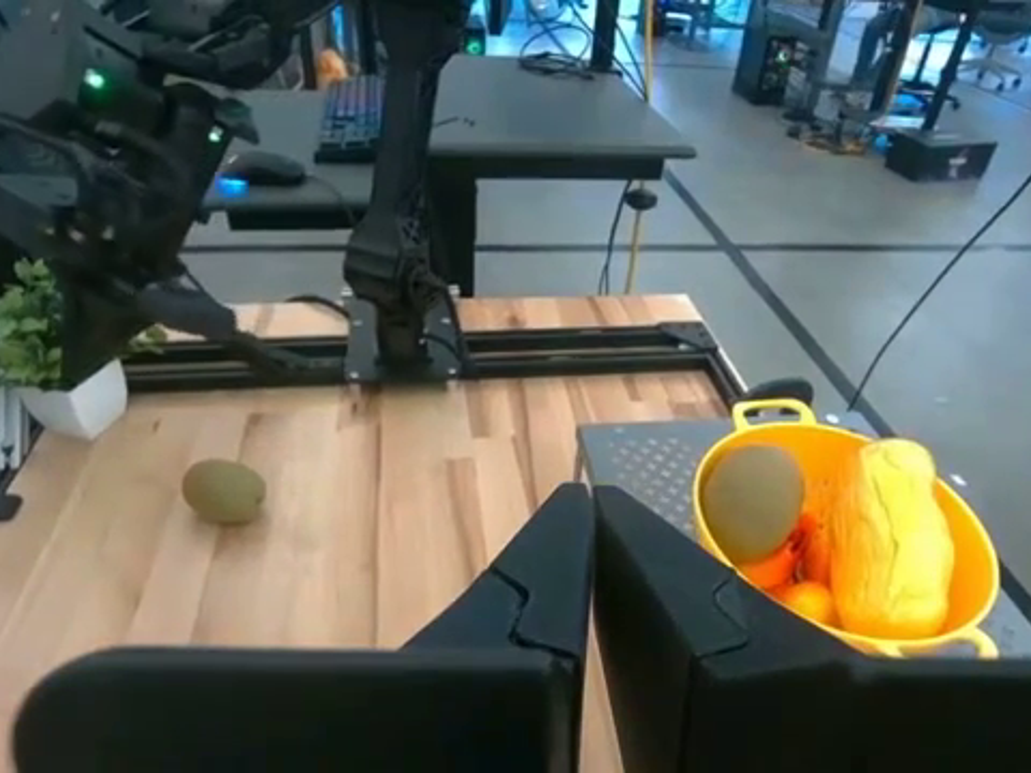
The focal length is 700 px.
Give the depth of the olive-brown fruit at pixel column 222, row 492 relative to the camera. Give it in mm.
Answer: 596 mm
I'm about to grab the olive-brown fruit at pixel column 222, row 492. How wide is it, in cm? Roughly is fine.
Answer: 7 cm
